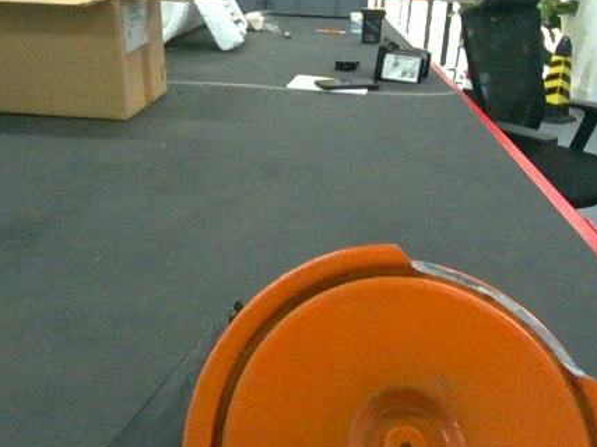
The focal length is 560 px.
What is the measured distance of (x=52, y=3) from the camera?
37.84 inches

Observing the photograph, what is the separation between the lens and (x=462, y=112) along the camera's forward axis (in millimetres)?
1325

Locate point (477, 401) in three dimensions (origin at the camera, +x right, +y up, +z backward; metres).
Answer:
(0.020, -0.020, -0.064)

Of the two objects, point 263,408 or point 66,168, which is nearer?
point 263,408

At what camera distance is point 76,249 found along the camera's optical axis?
69.2 cm

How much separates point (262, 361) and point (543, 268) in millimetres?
704

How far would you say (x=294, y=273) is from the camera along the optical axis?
7.1cm

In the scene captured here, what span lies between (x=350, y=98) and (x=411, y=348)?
138.1 centimetres

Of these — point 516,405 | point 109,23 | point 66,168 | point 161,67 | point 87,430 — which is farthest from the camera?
point 161,67

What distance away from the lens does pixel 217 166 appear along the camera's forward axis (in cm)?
95.6

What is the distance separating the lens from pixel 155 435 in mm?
68

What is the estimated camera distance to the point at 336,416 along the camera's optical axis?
6.8cm

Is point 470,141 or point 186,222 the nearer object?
point 186,222

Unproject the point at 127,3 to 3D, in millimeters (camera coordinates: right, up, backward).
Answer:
(-340, 440, -1101)

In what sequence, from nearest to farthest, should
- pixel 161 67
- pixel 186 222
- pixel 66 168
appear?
pixel 186 222 < pixel 66 168 < pixel 161 67

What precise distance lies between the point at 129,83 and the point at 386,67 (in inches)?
29.88

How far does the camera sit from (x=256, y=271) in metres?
0.66

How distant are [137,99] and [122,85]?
75 millimetres

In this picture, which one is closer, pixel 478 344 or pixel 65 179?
pixel 478 344

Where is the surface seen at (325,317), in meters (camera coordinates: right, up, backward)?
(0.003, -0.011, -0.068)

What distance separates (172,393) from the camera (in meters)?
0.07

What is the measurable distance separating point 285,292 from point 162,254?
63.8 centimetres

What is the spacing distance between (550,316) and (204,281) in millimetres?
379
